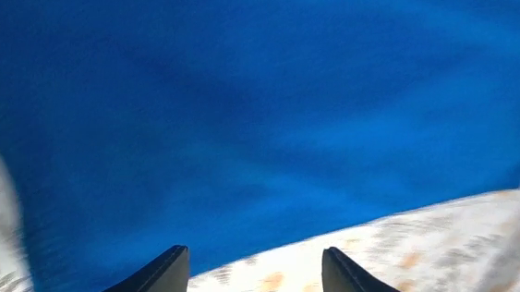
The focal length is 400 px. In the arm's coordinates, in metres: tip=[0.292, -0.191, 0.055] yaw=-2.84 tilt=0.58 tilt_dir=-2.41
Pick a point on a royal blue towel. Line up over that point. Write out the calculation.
Royal blue towel: at (225, 115)
Going straight down, the gripper lands at: (202, 190)
Offset right in the picture ≈ 0.014 m
Offset up in the picture ≈ 0.034 m
Picture right, in the arm's axes = (cos(yaw), sin(yaw)) = (cos(-2.84), sin(-2.84)) = (-0.955, -0.297)
Picture up, in the arm's axes = (-sin(yaw), cos(yaw)) = (0.297, -0.955)
Move = offset right × picture right + offset up × picture up = 0.014 × (-0.955, -0.297) + 0.034 × (0.297, -0.955) = (-0.003, -0.037) m
Target = tip + move = (0.292, -0.191) + (-0.003, -0.037) = (0.289, -0.228) m
Distance to move = √((-0.003)² + (-0.037)²) = 0.037 m
Lined up before the move (within 0.02 m)? 0.037 ≥ 0.02, so no
